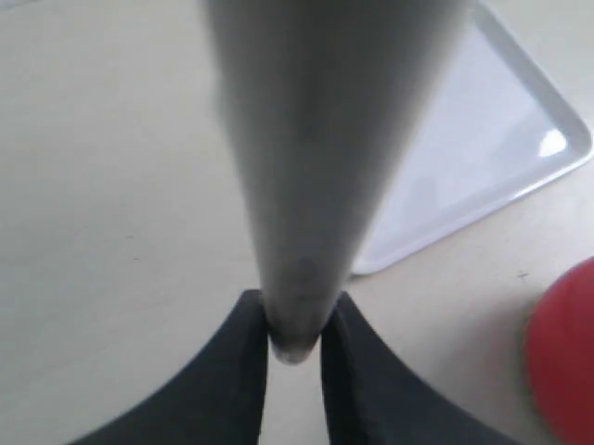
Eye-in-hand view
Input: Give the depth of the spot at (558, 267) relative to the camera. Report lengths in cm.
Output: Roughly 34.0 cm from the viewpoint.
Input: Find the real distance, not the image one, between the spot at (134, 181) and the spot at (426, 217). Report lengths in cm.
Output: Close to 21.6 cm.
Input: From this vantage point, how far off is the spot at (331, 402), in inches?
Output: Close to 3.9 in.
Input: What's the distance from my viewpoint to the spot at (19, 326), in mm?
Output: Depth: 277 mm.
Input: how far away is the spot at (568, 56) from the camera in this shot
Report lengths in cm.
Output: Depth: 43.5 cm.
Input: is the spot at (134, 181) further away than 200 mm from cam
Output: yes
